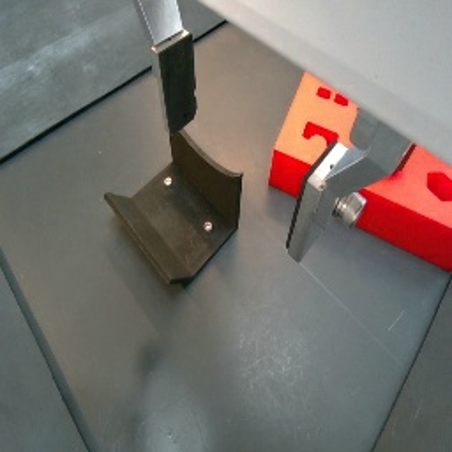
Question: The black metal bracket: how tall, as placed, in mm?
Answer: It's 60 mm tall.

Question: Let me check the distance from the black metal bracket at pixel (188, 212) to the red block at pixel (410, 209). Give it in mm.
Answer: roughly 252 mm

